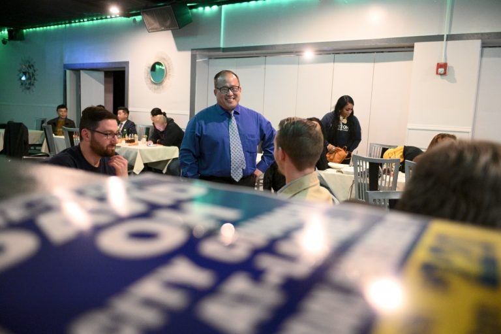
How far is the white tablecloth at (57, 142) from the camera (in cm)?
599.6
